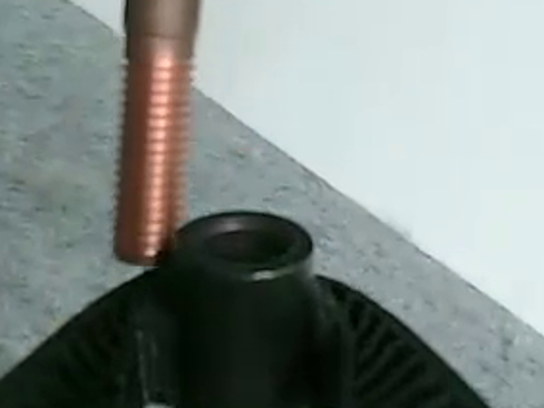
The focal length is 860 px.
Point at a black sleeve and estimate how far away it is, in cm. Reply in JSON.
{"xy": [234, 340], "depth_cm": 11.0}
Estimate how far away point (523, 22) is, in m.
0.435
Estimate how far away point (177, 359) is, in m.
0.115
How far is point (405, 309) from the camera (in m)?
0.402
